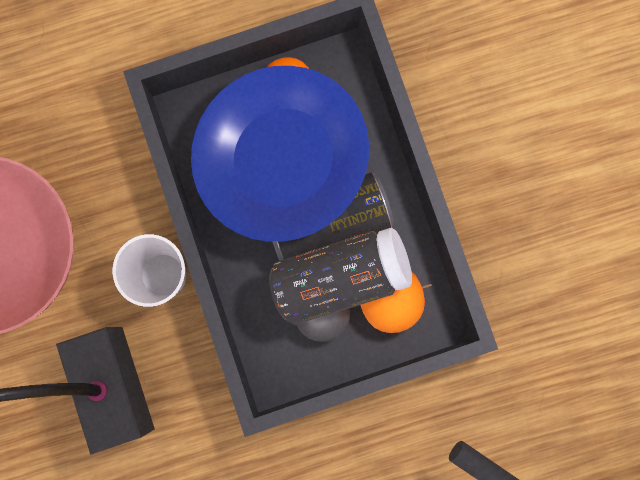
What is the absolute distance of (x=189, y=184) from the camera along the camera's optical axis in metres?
1.075

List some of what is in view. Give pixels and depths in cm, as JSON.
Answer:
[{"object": "plate", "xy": [280, 153], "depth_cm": 101.4}]

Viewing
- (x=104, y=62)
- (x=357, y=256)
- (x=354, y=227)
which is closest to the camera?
(x=357, y=256)

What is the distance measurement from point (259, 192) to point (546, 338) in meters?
0.337

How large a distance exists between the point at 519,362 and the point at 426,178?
223mm

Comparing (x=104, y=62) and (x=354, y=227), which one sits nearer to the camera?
(x=354, y=227)

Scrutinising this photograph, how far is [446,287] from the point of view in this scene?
1065 mm

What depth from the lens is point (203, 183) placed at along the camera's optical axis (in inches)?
39.57

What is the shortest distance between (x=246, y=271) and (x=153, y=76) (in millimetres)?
222

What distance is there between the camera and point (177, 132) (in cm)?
108.0

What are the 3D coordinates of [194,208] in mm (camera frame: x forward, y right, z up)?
(1072, -132, 33)

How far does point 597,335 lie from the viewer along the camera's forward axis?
106.3 centimetres

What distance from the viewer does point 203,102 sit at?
108.2 cm

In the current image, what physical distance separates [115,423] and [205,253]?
0.664ft

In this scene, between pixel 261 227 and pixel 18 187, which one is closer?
pixel 261 227

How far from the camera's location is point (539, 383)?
1.059m

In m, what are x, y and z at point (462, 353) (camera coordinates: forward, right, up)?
(0.987, 0.138, -0.110)

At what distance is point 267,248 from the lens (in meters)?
1.069
